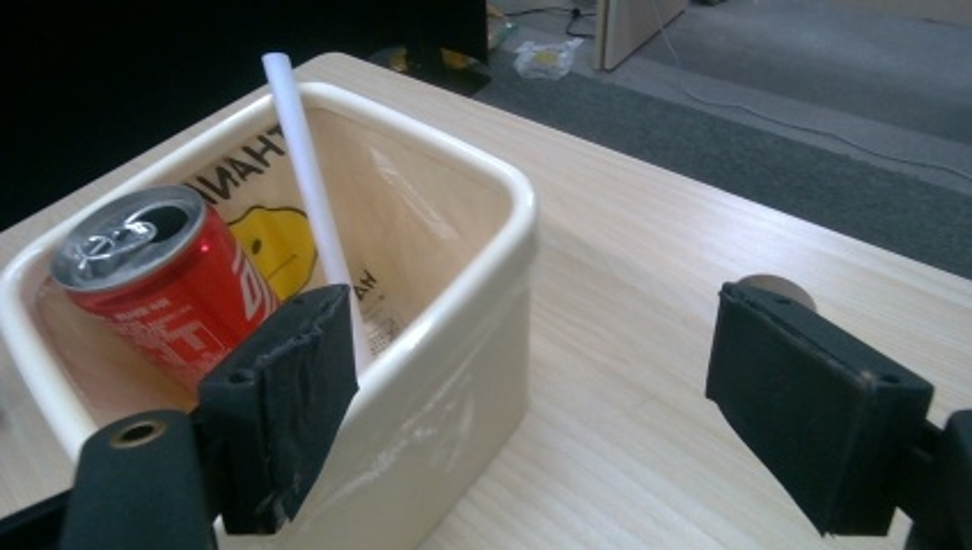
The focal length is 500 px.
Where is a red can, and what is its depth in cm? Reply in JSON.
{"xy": [152, 269], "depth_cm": 16.8}
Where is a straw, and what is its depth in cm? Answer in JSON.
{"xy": [278, 69], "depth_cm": 20.0}
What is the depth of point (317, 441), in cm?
8.1
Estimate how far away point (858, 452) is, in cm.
6.5
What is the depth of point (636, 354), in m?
0.298
